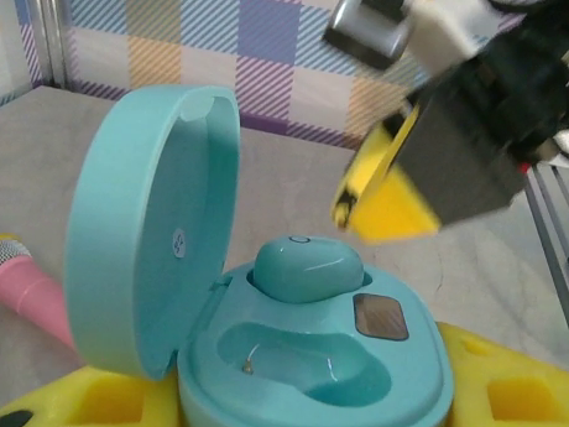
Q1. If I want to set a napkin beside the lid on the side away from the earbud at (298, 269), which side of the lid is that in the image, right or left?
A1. left

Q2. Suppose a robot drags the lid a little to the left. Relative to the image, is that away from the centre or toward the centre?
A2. away from the centre

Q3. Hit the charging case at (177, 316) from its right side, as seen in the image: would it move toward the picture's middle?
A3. no

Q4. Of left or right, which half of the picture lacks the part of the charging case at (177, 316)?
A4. right

